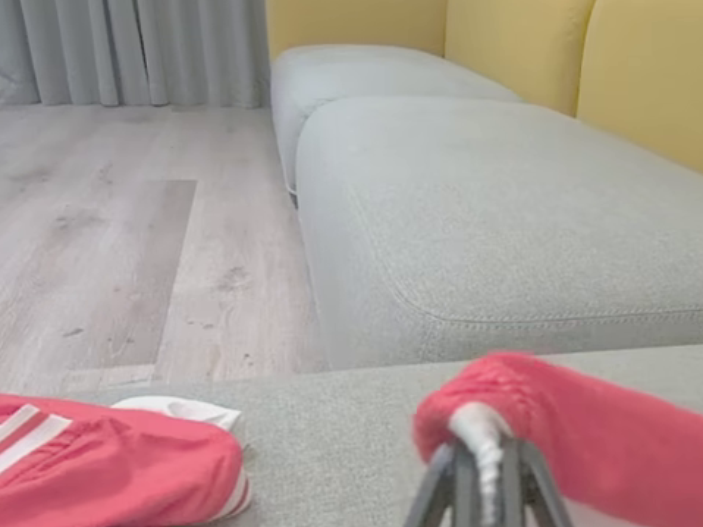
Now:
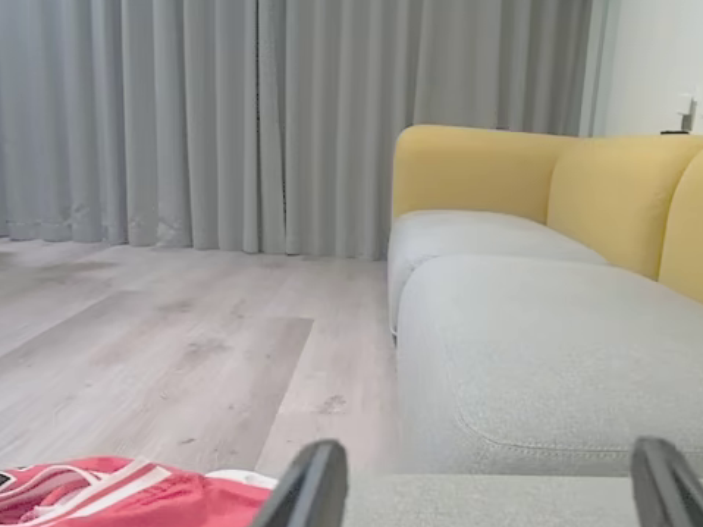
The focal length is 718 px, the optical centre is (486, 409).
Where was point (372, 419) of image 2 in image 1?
[280, 291]
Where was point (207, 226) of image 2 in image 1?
[54, 77]
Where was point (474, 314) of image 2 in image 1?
[390, 167]
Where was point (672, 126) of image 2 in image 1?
out of view
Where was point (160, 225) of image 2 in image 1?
out of view
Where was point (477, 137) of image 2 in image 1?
out of view
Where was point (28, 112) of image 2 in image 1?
out of view
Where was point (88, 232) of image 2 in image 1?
out of view
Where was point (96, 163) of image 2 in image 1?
out of view
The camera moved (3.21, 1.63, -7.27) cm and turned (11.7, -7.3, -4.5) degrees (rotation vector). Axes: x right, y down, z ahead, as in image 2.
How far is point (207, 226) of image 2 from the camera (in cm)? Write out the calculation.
In image 1: (54, 77)
Lens distortion: too large to triangulate
Estimated depth ≈ 362.1 cm
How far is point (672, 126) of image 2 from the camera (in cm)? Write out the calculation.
In image 1: out of view, so can't triangulate
Estimated depth ≈ 248.8 cm
